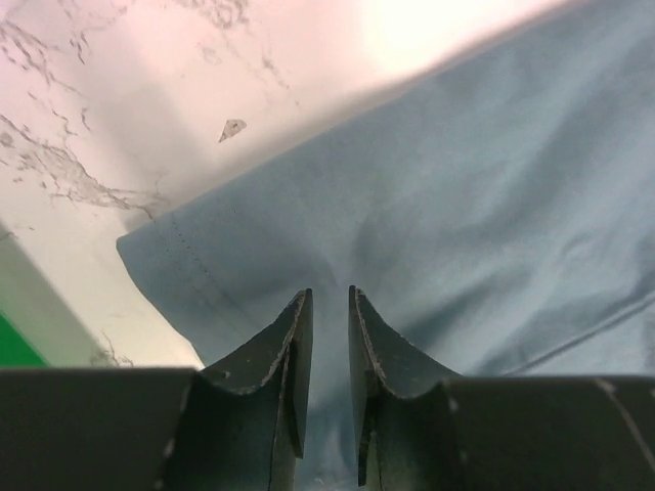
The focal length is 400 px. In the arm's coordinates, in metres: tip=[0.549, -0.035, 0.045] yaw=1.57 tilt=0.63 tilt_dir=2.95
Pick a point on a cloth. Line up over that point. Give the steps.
Cloth: pixel (485, 202)
Where the gripper would land: (324, 282)
Error right in the image ≈ 0.068 m
Error up in the image ≈ 0.031 m
Image right, in the arm's axes = (cos(yaw), sin(yaw)) = (cos(1.57), sin(1.57)) = (0.001, 1.000)
Image up, in the arm's axes = (-sin(yaw), cos(yaw)) = (-1.000, 0.001)
Move = error right × image right + error up × image up = 0.068 × (0.001, 1.000) + 0.031 × (-1.000, 0.001) = (-0.031, 0.068) m
Goal = tip + move = (0.549, -0.035) + (-0.031, 0.068) = (0.518, 0.033) m
Distance to move = √((-0.031)² + 0.068²) = 0.075 m
Already lined up (within 0.02 m)? 0.075 ≥ 0.02, so no
